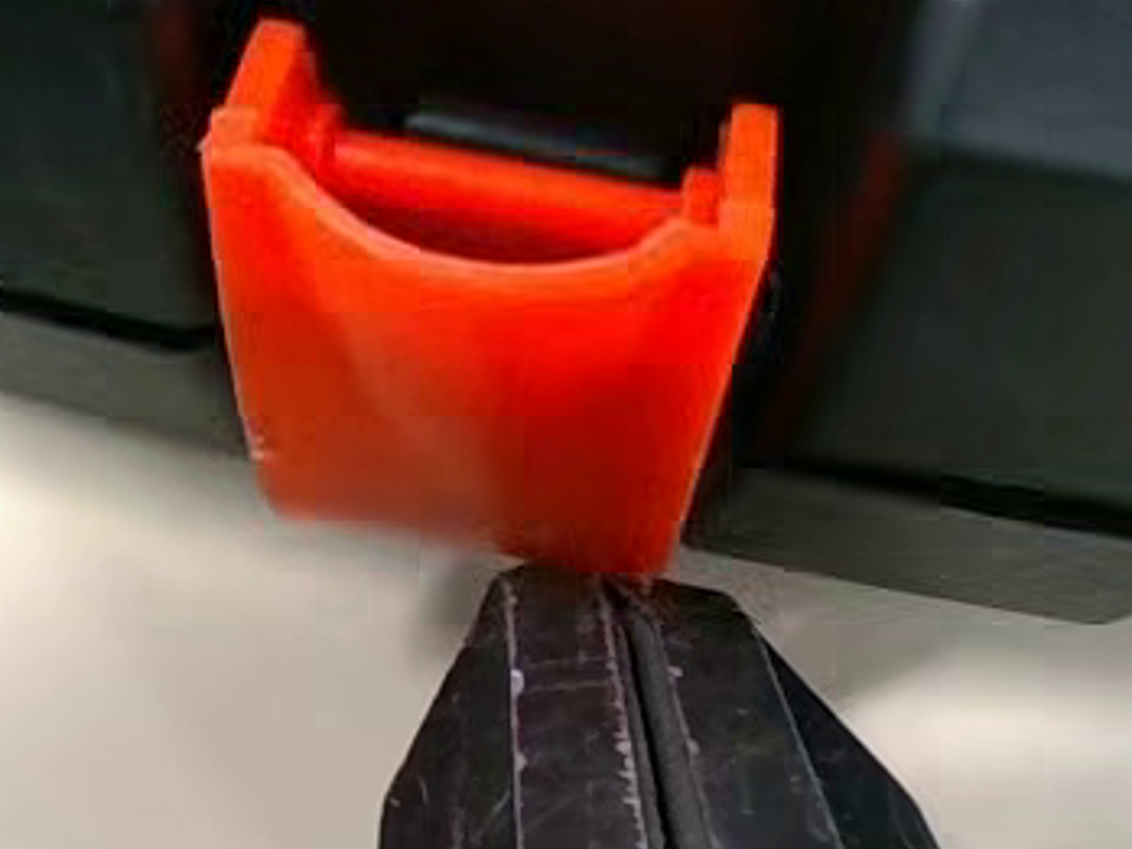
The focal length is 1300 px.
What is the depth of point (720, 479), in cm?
8.0
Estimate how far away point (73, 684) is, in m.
0.11
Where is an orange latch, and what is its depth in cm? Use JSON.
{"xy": [483, 323], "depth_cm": 6.3}
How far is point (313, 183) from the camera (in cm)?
6.3
